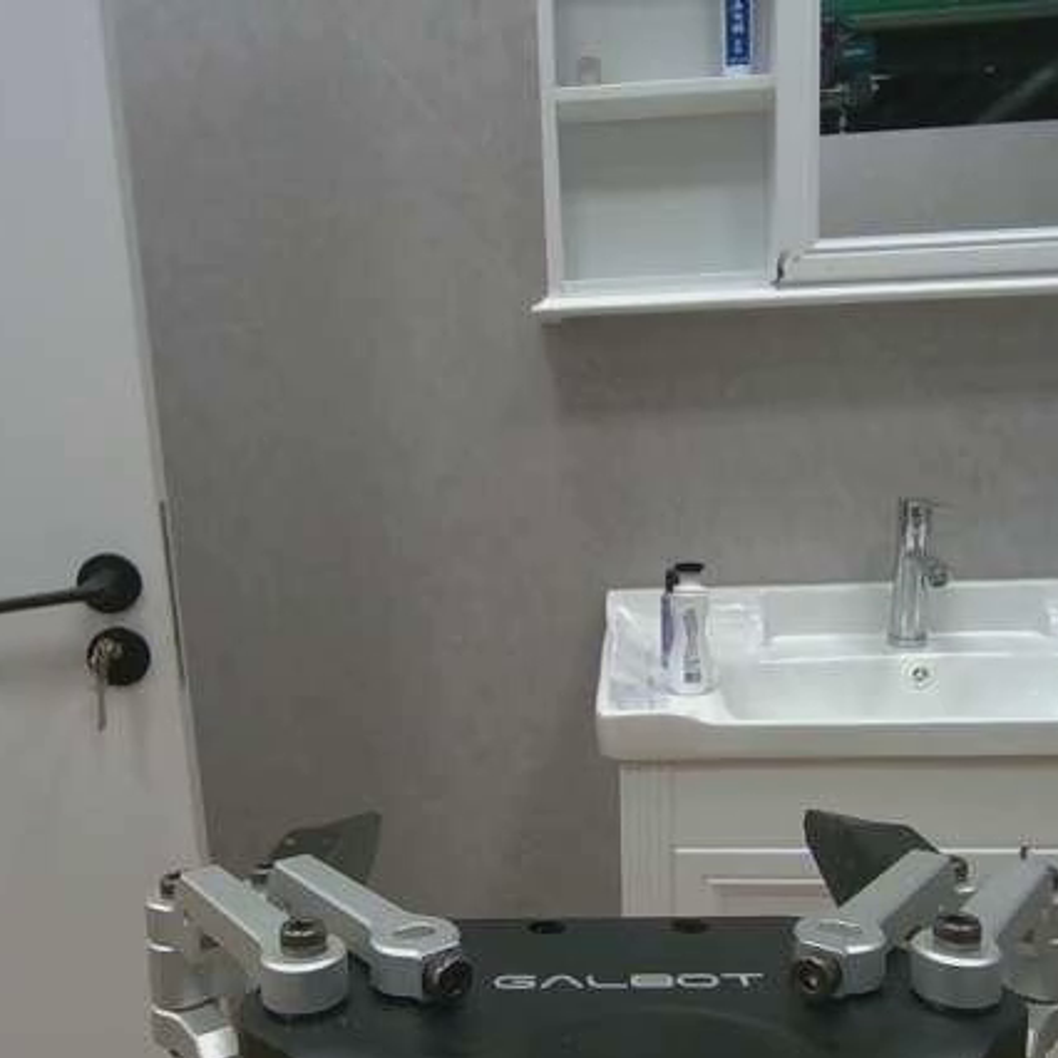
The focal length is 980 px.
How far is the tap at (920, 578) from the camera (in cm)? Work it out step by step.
Physical size: about 18.6 cm
Opposite edges: (915, 646), (927, 500)
Size in the image = sqrt((927 - 915)^2 + (646 - 500)^2) = 146 px
Distance from the camera = focal length * physical size / size in the image = 980 * 18.6 / 146 = 124.8 cm
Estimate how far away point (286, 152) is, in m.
1.238
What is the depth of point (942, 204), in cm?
114.1
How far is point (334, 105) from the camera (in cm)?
122.0
